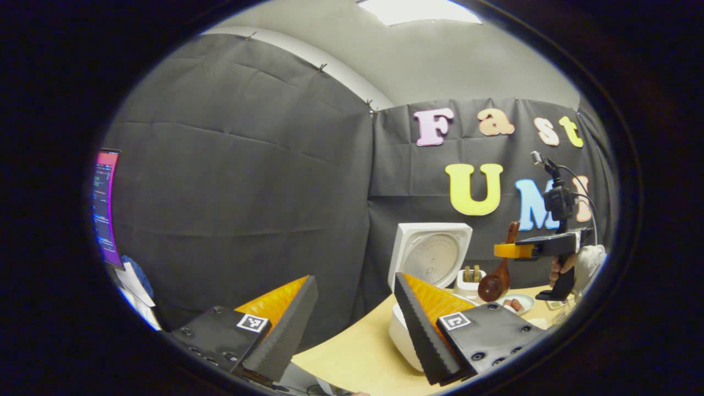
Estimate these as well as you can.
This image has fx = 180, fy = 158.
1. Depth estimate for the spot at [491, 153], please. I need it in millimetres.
roughly 750 mm
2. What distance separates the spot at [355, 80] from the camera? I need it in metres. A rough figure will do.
roughly 2.08 m
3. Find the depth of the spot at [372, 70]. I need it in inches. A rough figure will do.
roughly 81 in
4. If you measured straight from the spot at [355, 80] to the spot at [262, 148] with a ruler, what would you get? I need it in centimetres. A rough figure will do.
roughly 237 cm
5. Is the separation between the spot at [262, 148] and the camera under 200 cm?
yep
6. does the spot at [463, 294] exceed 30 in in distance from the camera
nope
